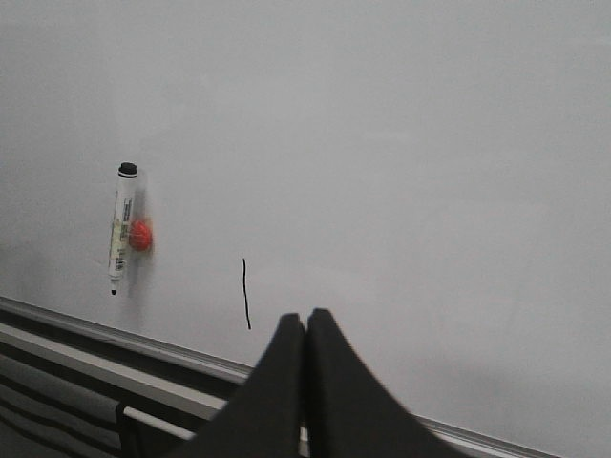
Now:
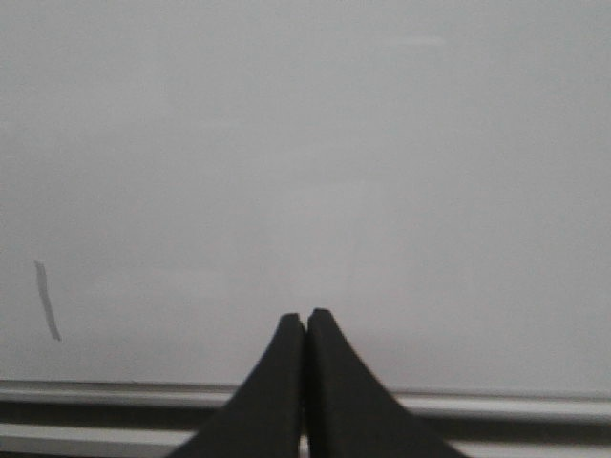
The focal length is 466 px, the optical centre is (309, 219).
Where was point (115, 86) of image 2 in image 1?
[345, 123]
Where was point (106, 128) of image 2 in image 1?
[330, 158]
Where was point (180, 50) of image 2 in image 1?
[414, 95]
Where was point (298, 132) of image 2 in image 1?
[522, 184]
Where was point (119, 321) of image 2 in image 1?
hidden
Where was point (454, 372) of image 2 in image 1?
out of view
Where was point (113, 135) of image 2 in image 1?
[335, 166]
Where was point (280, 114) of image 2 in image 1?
[505, 164]
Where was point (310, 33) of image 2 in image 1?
[556, 88]
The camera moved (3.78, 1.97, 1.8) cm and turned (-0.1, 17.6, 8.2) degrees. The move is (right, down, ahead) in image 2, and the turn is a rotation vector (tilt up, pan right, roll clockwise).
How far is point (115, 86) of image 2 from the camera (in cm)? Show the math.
Same point in image 1: (345, 123)
Lens distortion: small
Without the rotation = (345, 123) rotated by (0.1, -17.6, -8.2) degrees = (186, 126)
Parallax in x = 186 - 115 = 71 px
Pixels from centre = 186 - 309 = -123 px
Depth = (focal length * move right - pixels from centre * move ahead) / parallax = (466 * 3.78 - (-123) * 1.8) / 71 = (1761.48 - (-221.4)) / 71 = 1982.88 / 71 = 27.9 cm
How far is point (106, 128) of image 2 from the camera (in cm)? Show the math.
Same point in image 1: (330, 158)
Lens distortion: small
Without the rotation = (330, 158) rotated by (0.1, -17.6, -8.2) degrees = (175, 163)
Parallax in x = 175 - 106 = 69 px
Pixels from centre = 175 - 309 = -134 px
Depth = (focal length * move right - pixels from centre * move ahead) / parallax = (466 * 3.78 - (-134) * 1.8) / 69 = (1761.48 - (-241.2)) / 69 = 2002.68 / 69 = 29.0 cm
